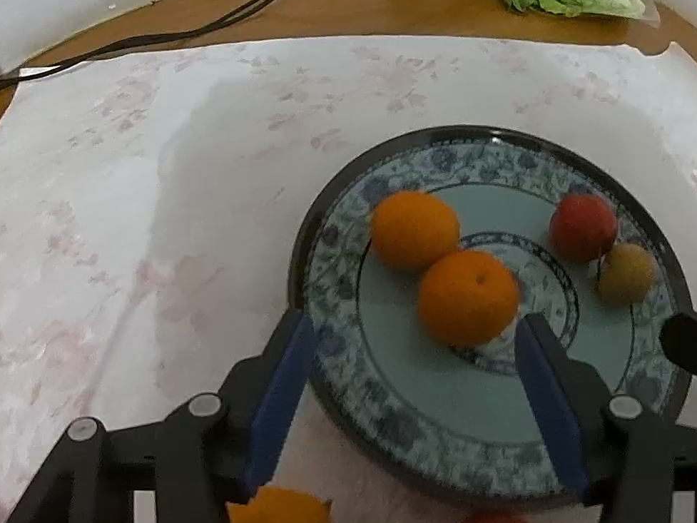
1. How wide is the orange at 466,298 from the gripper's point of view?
3.5 centimetres or so.
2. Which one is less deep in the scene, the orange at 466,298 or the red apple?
That would be the orange.
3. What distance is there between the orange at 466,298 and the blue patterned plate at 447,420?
Best guess: 4.5 centimetres.
